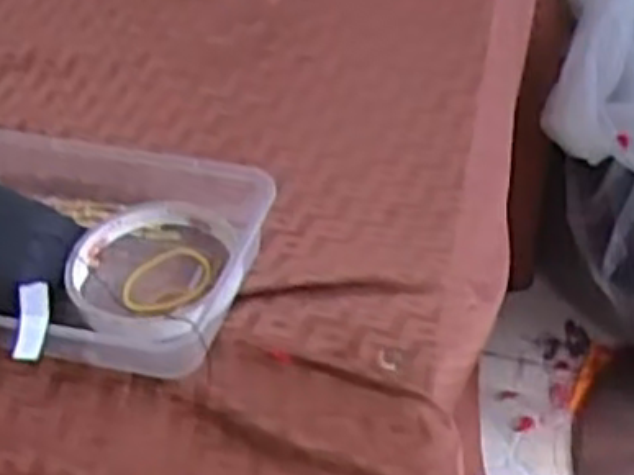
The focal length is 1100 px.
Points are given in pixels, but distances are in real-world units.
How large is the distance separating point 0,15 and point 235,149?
21.4cm

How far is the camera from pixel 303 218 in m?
0.578

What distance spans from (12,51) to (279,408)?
323 millimetres

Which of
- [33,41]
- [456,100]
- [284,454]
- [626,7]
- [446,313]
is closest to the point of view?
[284,454]

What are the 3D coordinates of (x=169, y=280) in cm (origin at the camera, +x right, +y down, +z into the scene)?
(-7.3, 2.2, 54.8)

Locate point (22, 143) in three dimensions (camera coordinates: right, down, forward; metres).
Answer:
(-0.153, -0.049, 0.584)

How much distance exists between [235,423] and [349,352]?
0.064 meters

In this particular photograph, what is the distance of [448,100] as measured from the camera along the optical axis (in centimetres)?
63.1

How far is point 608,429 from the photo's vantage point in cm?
125.9

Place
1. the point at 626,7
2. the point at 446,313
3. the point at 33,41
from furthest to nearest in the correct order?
the point at 626,7, the point at 33,41, the point at 446,313

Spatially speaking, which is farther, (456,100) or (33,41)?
(33,41)

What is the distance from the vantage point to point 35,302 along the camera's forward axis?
0.491 m

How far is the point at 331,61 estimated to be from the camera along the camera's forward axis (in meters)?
0.665

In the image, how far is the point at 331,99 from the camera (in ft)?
2.114

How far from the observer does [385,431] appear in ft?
1.579

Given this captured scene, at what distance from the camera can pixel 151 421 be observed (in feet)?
1.616

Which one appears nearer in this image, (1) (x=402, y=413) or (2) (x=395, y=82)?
(1) (x=402, y=413)

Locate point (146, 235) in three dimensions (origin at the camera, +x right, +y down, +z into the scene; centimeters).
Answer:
(-8.7, -0.1, 57.2)

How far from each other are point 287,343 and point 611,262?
2.345 feet

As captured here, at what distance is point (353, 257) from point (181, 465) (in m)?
0.138

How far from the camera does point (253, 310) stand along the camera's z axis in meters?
0.534

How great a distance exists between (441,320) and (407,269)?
0.031 metres

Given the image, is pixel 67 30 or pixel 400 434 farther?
pixel 67 30
